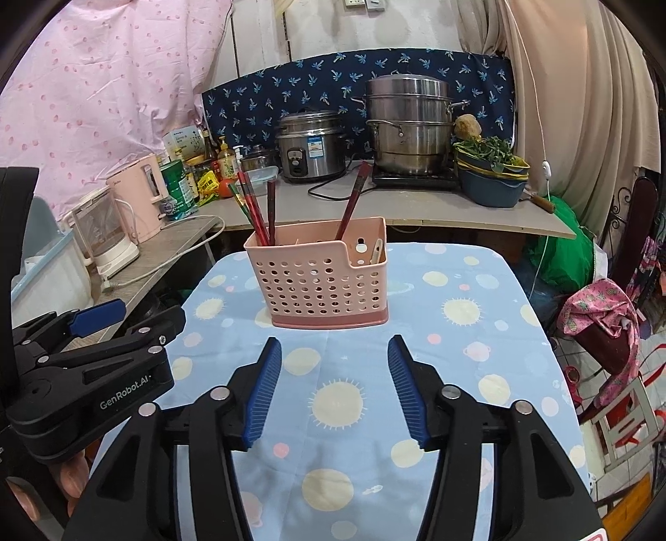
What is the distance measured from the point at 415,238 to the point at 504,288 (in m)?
0.296

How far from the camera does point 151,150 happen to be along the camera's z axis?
75.5 cm

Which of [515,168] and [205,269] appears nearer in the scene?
[515,168]

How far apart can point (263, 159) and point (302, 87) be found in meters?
0.372

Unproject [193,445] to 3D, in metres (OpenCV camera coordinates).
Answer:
(-0.038, 0.045, 0.051)

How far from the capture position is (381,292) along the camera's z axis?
352mm

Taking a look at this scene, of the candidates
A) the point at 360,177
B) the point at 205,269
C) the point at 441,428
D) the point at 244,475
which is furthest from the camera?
the point at 205,269

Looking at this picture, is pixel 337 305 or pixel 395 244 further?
pixel 395 244

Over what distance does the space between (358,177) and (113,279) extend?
0.629 m

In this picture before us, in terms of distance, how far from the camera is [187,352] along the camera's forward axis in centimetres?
37.2

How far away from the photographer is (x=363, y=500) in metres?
0.188

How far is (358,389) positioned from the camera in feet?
0.979

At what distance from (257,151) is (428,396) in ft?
3.887

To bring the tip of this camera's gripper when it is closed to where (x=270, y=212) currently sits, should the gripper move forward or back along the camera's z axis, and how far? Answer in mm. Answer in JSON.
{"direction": "forward", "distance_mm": 151}

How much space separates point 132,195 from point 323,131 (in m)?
0.651

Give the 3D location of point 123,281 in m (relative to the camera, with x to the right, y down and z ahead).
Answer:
(-0.505, 0.003, 0.461)

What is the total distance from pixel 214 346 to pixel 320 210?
445 millimetres

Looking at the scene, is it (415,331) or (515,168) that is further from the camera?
(515,168)

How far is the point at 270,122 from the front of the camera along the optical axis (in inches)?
40.32

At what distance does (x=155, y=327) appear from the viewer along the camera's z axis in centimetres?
12.2

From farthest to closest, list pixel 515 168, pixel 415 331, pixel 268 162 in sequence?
pixel 268 162, pixel 515 168, pixel 415 331

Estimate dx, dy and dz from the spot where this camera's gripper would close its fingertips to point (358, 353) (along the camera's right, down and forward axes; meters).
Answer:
(0.031, 0.065, 0.213)

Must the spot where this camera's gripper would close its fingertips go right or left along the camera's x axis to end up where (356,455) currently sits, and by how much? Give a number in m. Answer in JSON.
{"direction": "right", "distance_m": 0.022}

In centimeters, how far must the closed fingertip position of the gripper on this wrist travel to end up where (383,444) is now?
18.6

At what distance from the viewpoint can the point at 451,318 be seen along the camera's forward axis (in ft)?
1.203

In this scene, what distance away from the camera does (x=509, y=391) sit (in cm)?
25.0

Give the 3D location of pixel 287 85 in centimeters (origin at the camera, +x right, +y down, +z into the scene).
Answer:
(-20.8, -85.0, 88.1)
